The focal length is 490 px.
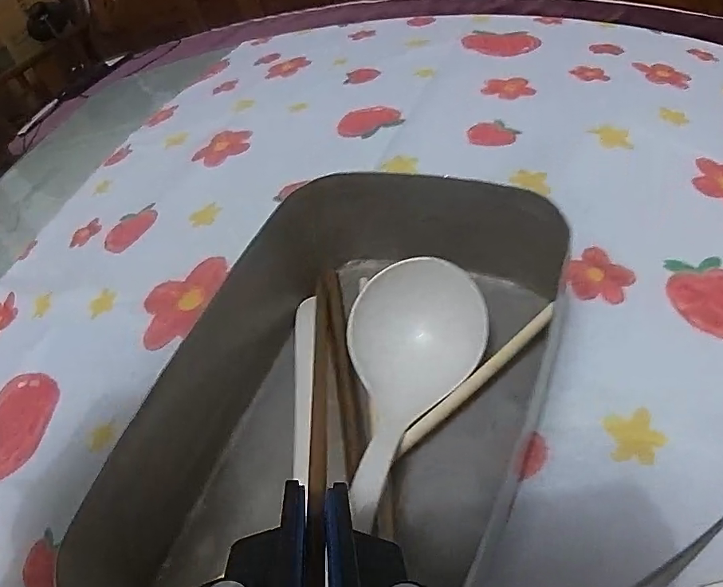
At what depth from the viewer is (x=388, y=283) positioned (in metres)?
0.20

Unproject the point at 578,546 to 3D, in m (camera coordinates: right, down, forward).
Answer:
(0.077, 0.082, 0.140)

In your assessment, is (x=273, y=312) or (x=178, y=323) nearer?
(x=273, y=312)

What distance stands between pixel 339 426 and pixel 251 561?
0.335ft

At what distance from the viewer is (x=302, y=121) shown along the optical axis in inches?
15.55

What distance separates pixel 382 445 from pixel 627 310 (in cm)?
12.8

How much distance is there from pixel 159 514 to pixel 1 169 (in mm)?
1790

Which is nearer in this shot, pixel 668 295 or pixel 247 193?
pixel 668 295

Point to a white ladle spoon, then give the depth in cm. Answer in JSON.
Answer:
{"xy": [418, 319], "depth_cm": 19.7}

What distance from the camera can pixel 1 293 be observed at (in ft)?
1.18

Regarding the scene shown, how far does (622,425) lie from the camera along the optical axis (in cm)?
16.6

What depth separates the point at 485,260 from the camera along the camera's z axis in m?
0.22

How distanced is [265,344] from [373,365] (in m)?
0.05

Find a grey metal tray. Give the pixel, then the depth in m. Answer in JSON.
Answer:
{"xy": [398, 192], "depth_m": 0.214}

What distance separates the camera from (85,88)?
1.31 meters

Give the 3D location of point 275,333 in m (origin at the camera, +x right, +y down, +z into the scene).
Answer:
(-0.039, 0.018, 0.221)

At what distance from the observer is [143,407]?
154mm

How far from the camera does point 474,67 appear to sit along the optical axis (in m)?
0.40

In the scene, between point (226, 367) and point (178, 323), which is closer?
point (226, 367)

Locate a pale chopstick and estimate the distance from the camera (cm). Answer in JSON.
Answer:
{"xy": [509, 351], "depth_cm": 18.8}
